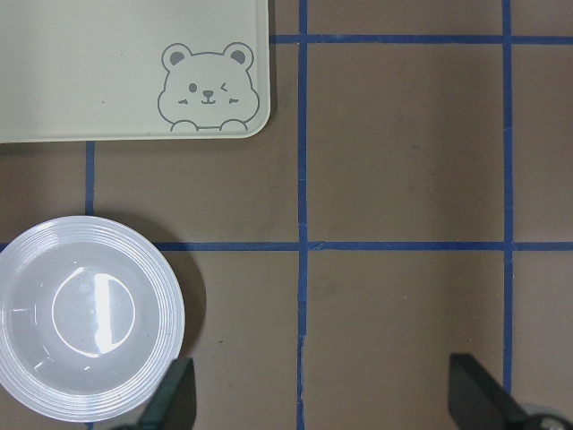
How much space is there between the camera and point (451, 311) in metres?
0.485

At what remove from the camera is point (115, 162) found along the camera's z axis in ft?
1.583

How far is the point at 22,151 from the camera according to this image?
18.98 inches

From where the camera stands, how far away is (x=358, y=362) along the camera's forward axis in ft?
1.588

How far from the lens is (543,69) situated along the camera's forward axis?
0.486 m

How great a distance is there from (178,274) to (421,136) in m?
0.324

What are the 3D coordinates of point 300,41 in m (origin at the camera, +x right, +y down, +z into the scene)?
(0.014, -0.201, 0.484)

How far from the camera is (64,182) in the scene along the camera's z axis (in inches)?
19.00

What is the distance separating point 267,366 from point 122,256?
207 millimetres

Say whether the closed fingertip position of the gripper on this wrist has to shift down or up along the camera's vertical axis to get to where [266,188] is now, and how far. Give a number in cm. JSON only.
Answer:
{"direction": "up", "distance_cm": 8.8}

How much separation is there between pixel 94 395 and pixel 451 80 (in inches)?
21.31

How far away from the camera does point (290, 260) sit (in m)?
0.484

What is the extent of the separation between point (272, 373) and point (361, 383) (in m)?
0.104

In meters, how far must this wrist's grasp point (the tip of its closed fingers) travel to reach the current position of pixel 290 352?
0.339

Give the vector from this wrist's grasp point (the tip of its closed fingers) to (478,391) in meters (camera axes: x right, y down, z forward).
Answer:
(0.045, -0.005, -0.037)

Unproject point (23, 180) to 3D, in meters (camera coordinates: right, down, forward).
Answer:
(-0.308, -0.040, 0.483)

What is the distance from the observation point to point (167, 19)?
48.0 cm

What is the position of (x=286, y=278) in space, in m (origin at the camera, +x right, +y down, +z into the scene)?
(-0.002, 0.073, 0.484)

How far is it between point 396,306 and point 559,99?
1.014ft

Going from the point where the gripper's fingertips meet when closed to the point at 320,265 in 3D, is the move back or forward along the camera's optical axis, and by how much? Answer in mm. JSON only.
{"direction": "forward", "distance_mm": 324}

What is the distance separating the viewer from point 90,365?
0.472 meters

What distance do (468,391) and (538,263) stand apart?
0.425 m
